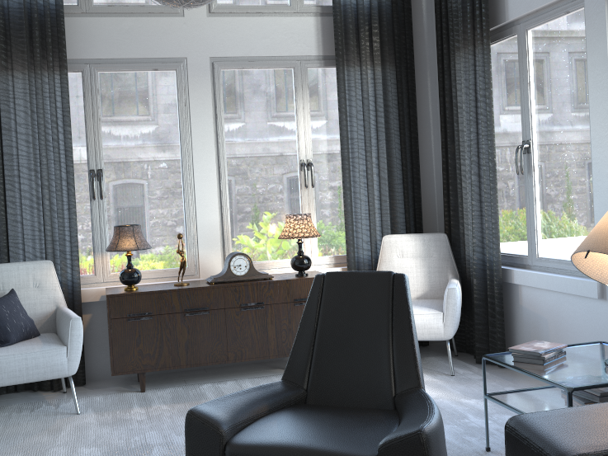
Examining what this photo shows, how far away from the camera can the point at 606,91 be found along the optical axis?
3.63 m

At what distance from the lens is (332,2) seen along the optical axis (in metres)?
5.11

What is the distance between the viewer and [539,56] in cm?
422

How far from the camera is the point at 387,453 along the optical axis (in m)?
2.13

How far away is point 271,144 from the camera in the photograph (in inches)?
197

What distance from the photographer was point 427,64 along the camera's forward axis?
17.4ft

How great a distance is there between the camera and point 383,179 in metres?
5.08

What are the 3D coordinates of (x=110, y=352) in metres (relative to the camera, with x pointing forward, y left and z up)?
(4.26, 1.14, -0.73)

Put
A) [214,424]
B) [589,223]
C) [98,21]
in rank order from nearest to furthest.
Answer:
1. [214,424]
2. [589,223]
3. [98,21]

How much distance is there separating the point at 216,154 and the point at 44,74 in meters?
1.21

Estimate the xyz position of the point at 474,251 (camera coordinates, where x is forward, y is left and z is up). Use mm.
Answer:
(4647, -1066, -149)

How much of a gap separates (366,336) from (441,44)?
2.85m

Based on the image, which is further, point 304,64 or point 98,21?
point 304,64

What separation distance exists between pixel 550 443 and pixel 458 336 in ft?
9.79

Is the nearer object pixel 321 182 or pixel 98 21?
pixel 98 21

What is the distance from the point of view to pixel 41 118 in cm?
442

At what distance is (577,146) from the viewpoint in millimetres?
3959

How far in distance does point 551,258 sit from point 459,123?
1.12 meters

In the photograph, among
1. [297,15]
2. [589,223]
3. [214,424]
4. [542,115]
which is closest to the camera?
[214,424]

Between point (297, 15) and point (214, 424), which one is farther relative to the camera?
point (297, 15)

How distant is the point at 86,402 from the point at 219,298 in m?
0.98

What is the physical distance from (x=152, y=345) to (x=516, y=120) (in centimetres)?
258

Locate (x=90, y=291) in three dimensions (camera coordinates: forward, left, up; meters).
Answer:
(4.62, 1.37, -0.41)
